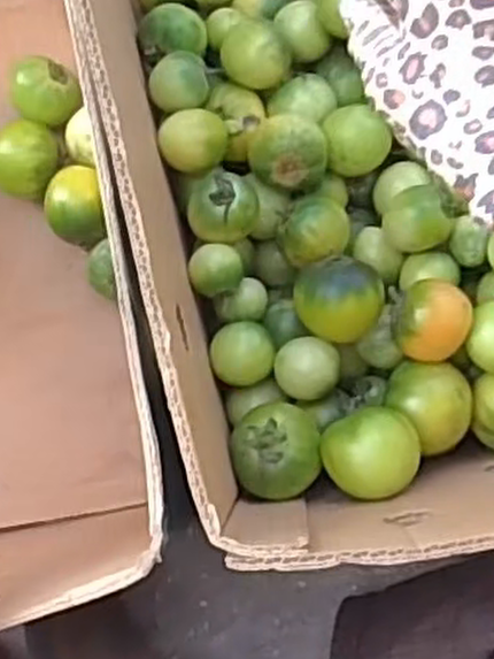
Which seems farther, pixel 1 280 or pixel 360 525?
pixel 1 280

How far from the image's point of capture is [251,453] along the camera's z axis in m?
0.433

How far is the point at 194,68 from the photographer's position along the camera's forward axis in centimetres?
48.0

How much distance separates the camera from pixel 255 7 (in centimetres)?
52.2

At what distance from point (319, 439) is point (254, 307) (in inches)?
3.35

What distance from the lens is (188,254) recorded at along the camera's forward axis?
465mm

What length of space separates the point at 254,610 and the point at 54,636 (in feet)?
0.430

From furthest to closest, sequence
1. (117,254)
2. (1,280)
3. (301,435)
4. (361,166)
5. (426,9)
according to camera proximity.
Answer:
(1,280) > (361,166) > (301,435) > (117,254) > (426,9)

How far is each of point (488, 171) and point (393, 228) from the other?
0.167m

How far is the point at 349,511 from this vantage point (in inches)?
15.94

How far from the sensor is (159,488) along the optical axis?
0.337 m

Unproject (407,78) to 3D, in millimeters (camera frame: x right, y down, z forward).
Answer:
(56, -88, 308)

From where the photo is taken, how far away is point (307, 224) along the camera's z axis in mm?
462

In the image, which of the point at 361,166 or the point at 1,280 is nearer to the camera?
the point at 361,166

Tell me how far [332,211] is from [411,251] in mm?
48

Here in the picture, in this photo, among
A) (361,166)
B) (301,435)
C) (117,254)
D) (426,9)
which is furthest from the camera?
(361,166)

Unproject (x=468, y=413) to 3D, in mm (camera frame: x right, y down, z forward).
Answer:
(112, 42, 447)

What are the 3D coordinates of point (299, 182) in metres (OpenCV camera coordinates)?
(0.028, -0.079, 0.468)

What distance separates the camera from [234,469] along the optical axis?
0.440m

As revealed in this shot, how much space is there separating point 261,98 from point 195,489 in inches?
10.06

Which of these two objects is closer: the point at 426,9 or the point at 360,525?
the point at 426,9

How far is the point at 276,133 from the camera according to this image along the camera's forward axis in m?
0.457
